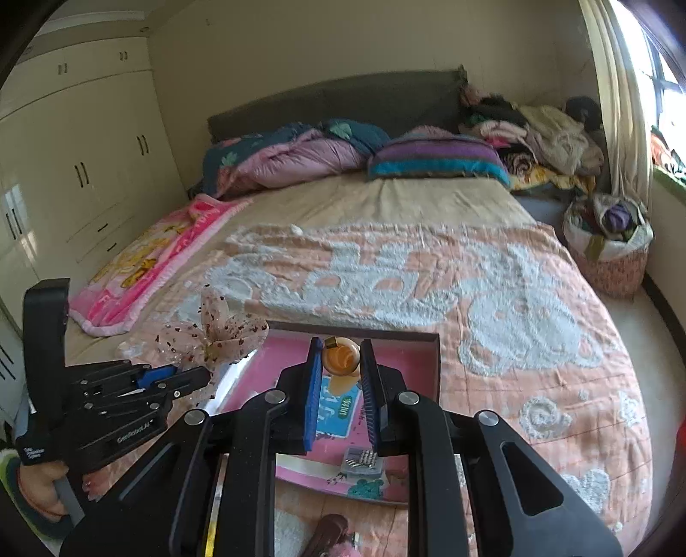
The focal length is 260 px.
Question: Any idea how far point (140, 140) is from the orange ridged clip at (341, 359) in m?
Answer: 2.998

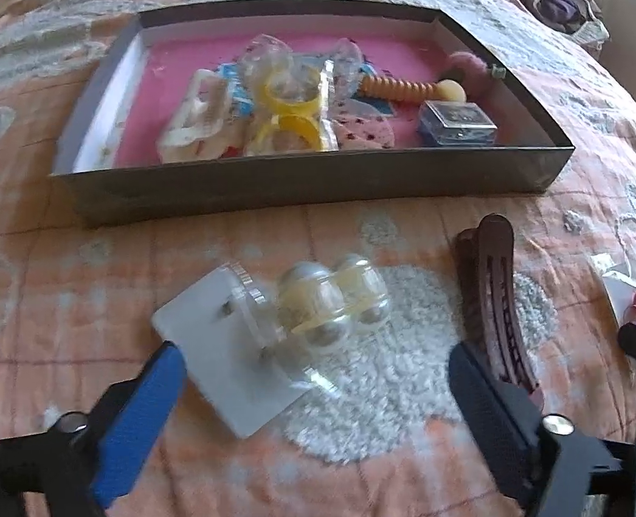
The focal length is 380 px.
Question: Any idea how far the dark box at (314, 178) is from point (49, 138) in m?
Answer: 0.199

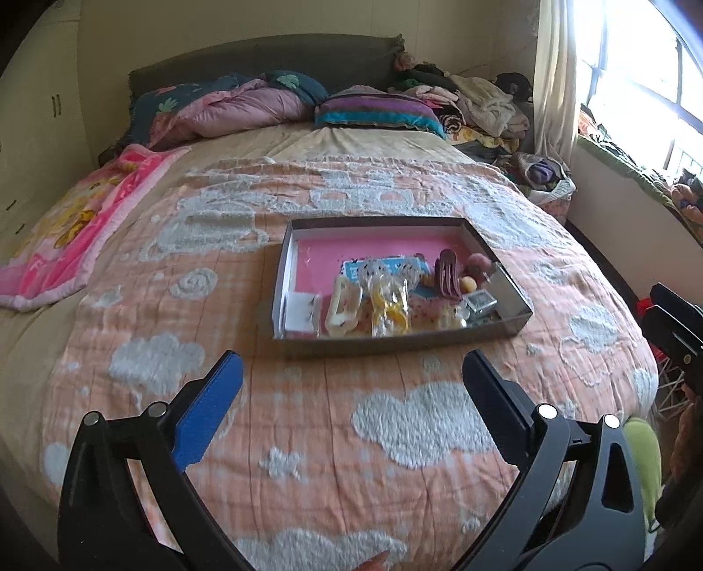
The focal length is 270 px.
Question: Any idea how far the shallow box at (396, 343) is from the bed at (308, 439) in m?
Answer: 0.129

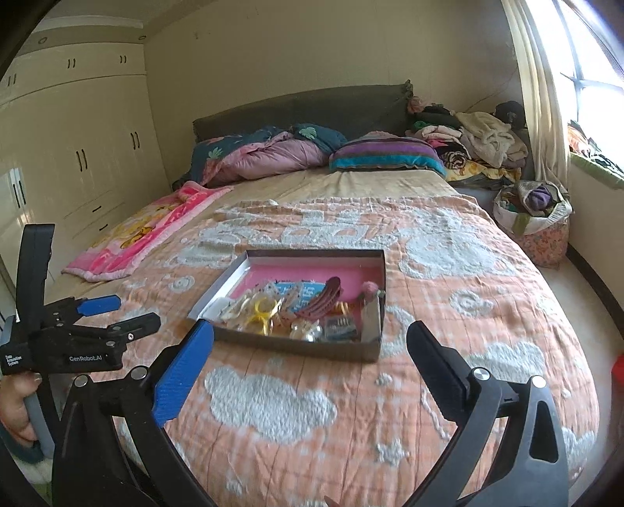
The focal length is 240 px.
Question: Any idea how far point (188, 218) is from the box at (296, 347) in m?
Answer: 0.883

